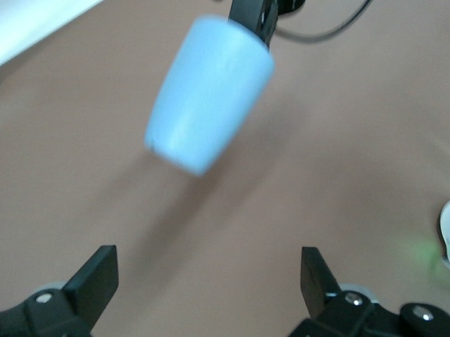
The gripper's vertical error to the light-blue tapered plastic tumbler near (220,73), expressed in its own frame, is 0.12 m up.
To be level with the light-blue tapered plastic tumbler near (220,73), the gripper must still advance 0.14 m.
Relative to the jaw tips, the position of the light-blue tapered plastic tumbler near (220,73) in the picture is higher.
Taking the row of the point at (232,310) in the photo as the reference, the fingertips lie above it.
